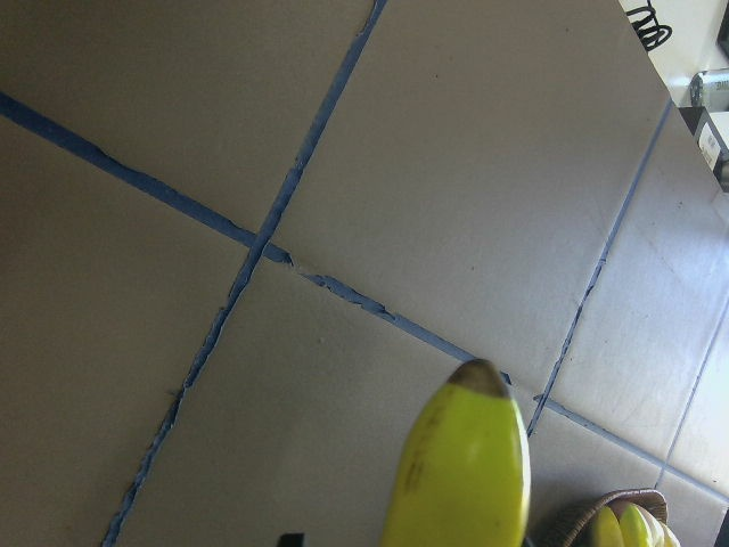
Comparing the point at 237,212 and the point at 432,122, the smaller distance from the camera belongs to the point at 237,212.
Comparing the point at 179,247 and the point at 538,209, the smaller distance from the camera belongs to the point at 179,247.
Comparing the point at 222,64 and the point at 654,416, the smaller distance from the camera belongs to the point at 222,64.
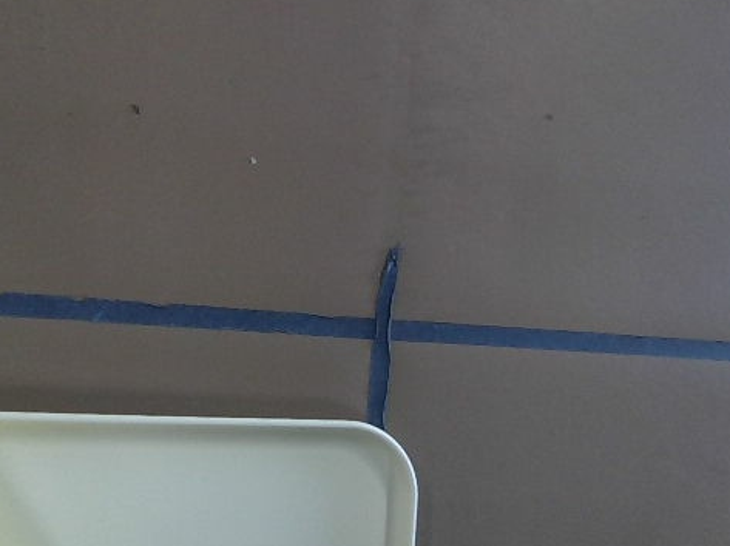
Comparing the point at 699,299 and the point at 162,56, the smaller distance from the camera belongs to the point at 162,56.
